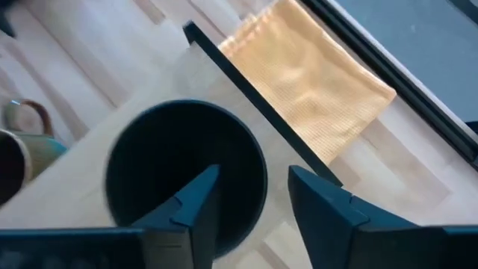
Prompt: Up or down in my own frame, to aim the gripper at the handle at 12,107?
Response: For pointing at the handle at 12,107, the required vertical shift in the gripper's frame is down.

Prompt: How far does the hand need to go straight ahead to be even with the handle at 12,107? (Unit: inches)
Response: The axial distance from the jaws to the handle at 12,107 is 8.8 inches.

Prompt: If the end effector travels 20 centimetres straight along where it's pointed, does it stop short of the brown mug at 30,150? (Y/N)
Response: N

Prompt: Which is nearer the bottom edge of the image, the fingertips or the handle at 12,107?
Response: The fingertips are nearer the bottom of the image than the handle at 12,107.

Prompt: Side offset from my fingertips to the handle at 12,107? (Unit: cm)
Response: The side-to-side move that centers the gripper on the handle at 12,107 is 32.0 centimetres to the left.

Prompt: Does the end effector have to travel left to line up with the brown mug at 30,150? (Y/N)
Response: Y

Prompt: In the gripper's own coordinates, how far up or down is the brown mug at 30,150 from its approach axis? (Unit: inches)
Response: For the arm to point straight at the brown mug at 30,150, its up/down shift in the end effector's frame is 2.4 inches down.

